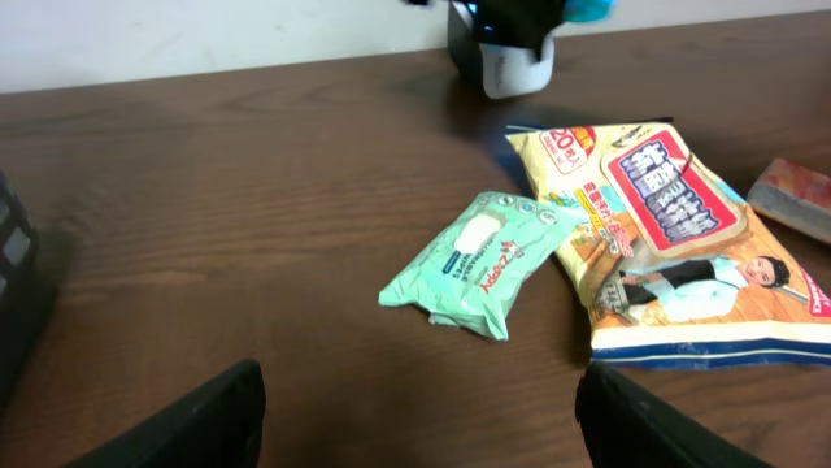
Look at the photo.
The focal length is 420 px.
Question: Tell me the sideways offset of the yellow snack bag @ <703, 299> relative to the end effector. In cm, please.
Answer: 14.2 centimeters to the right

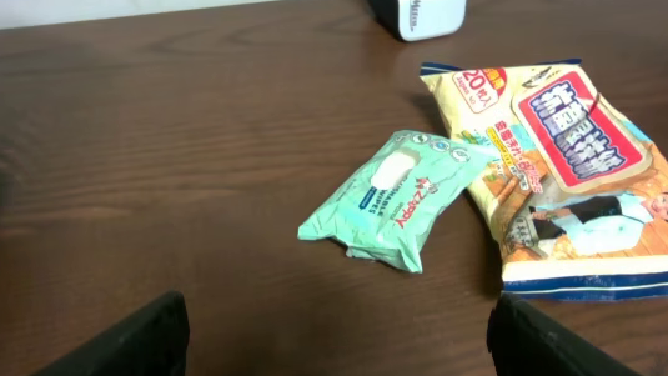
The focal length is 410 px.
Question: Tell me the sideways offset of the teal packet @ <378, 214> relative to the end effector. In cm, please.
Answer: 2.6 centimeters to the right

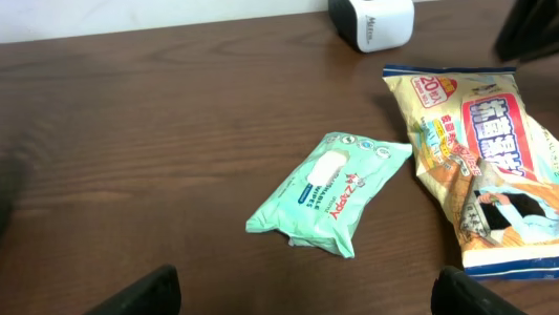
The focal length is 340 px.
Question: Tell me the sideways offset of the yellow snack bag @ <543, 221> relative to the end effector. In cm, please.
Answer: 15.2 centimeters to the right

